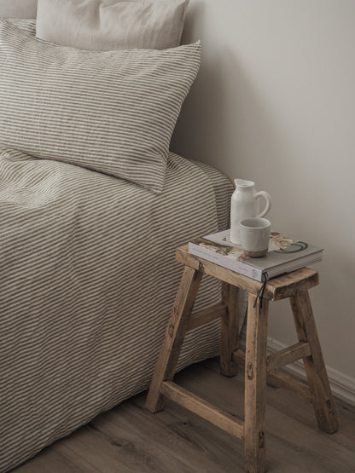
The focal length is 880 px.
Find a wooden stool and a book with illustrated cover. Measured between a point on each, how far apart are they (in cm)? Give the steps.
Wooden stool: at (252, 353), depth ≈ 192.8 cm
Book with illustrated cover: at (260, 266), depth ≈ 189.3 cm
Difference in the image plane ≈ 19.2 cm
Depth difference = 192.8 − 189.3 = 3.5 cm
Straight-line distance = √(difference in the image plane² + depth difference²) = √(19.2² + 3.5²) = 19.5 cm
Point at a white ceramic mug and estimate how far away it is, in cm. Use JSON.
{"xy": [255, 236], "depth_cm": 189.3}
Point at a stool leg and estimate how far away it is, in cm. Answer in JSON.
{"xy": [256, 386], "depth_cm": 192.7}
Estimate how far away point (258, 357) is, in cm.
192.5
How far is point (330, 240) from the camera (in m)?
2.189
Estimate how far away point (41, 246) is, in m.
1.939
